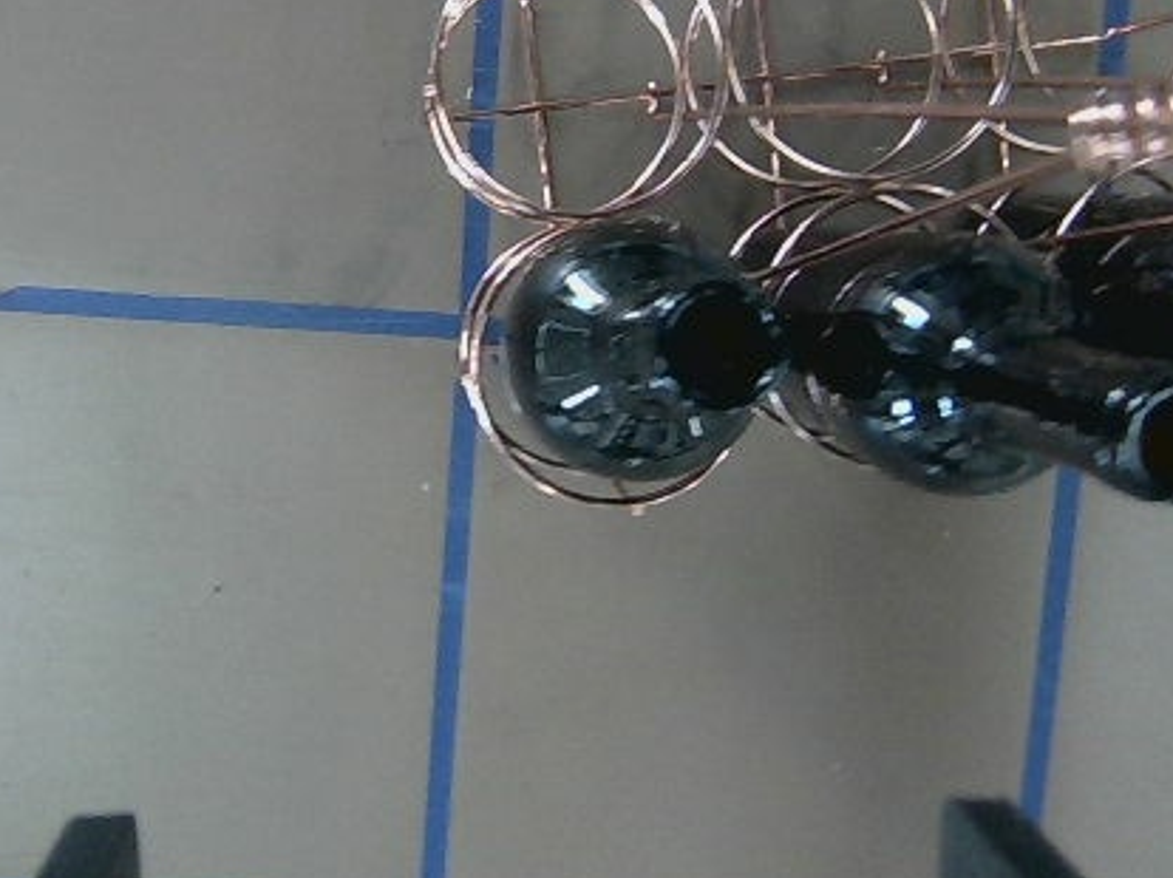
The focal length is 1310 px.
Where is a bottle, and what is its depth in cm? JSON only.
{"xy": [644, 349], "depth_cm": 25.6}
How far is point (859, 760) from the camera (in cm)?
52.1
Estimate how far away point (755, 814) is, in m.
0.522
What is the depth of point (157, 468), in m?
0.505
